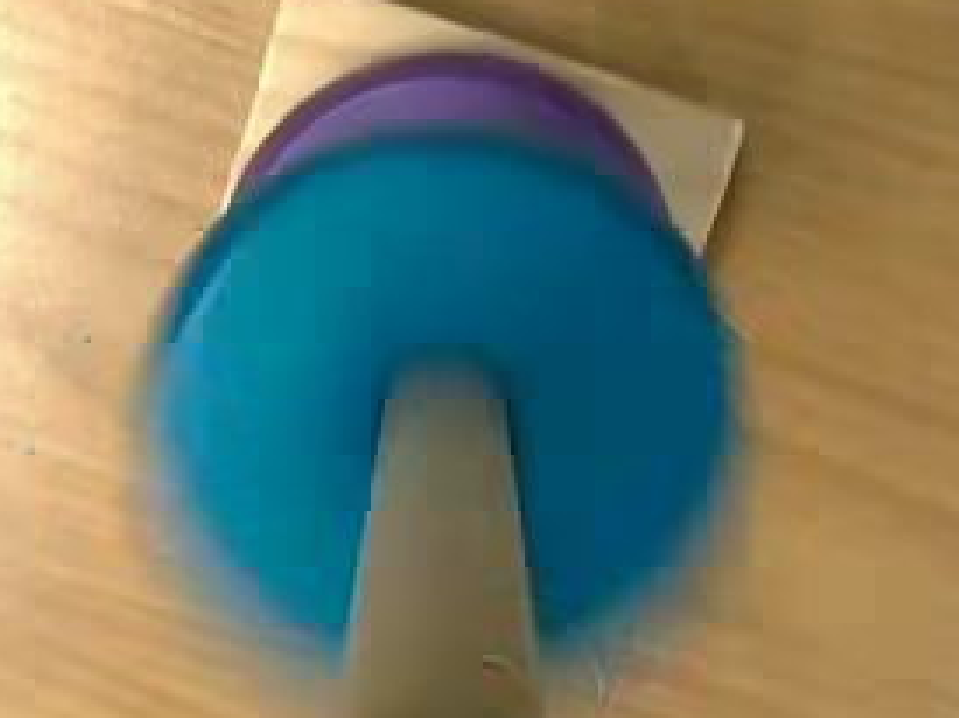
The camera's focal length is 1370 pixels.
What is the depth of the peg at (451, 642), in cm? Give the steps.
Real span ≈ 1.3 cm
Edges: (351, 642), (533, 642)
Apparent span = 533 - 351 = 182 px
Distance = focal length * real span / apparent span = 1370 * 1.3 / 182 = 9.8 cm
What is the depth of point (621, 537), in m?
0.167
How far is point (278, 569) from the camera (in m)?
0.161
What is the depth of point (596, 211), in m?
0.160
